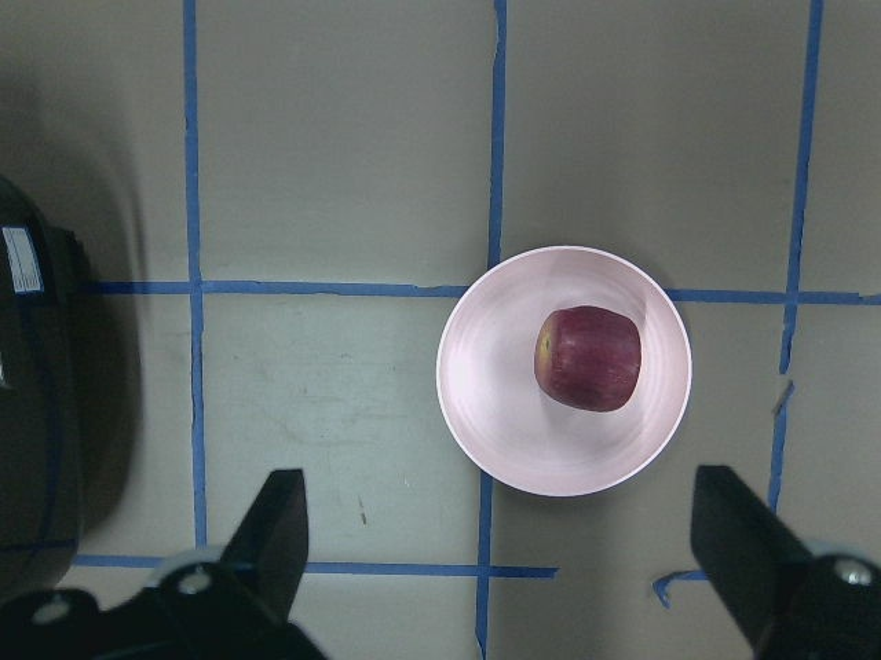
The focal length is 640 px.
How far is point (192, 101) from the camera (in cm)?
50.0
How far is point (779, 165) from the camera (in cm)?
50.3
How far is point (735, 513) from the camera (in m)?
0.12
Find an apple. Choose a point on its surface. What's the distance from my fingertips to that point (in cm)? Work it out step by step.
Where the fingertips would meet: at (498, 483), depth: about 15.9 cm
Apple: at (591, 359), depth: about 43.7 cm
Ahead = object depth - fingertip depth = 43.7 - 15.9 = 27.8 cm
Right of the fingertips: about 8.3 cm
Down from the fingertips: about -1.7 cm
Distance = sqrt(ahead^2 + right^2 + down^2) = sqrt(27.8^2 + 8.3^2 + (-1.7)^2) = 29.1 cm
